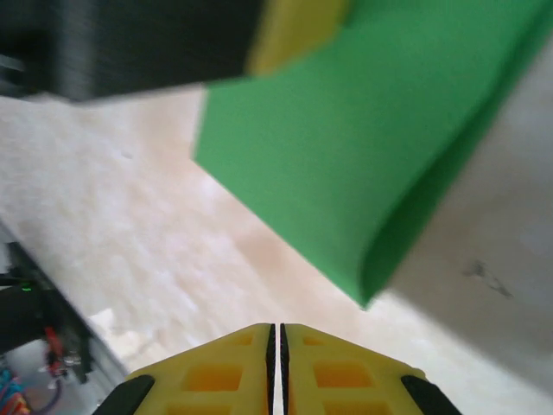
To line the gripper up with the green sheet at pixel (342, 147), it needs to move 2 cm to the right.
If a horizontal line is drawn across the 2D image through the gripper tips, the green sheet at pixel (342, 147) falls above it.
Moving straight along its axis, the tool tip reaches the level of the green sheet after 3 cm.
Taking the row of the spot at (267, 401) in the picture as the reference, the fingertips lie above it.
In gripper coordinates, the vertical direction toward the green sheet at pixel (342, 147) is up.
